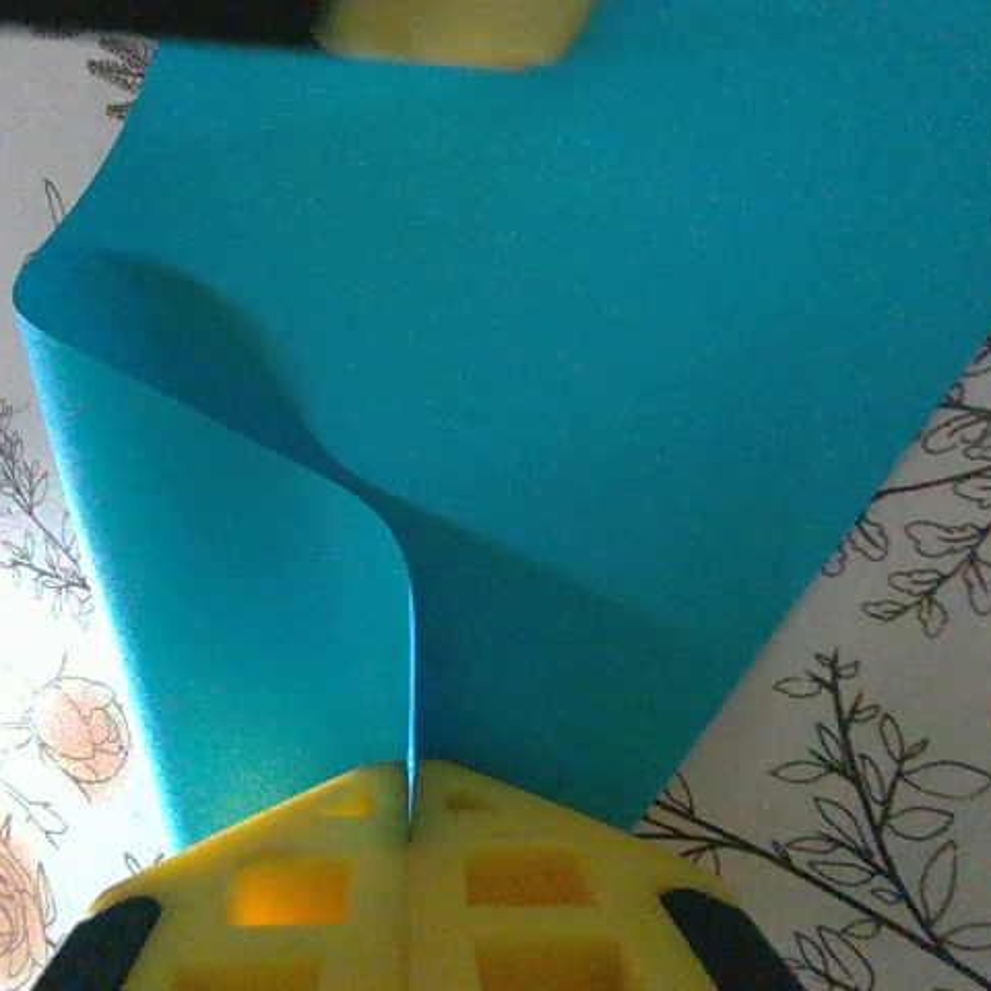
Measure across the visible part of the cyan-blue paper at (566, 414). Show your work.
Actual size ≈ 10.3 cm
Endpoints: (53, 434), (934, 401)
Apparent size = √((934 - 53)² + (434 - 401)²) = 882 px
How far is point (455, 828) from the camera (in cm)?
7.3
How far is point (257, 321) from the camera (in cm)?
9.7
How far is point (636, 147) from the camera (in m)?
0.077
